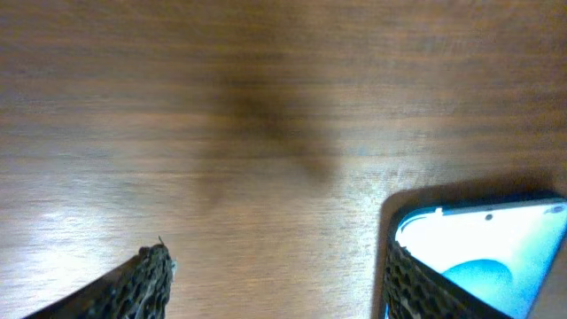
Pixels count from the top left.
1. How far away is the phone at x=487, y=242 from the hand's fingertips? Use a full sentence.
The distance from the fingertips to the phone at x=487, y=242 is 0.101 m.
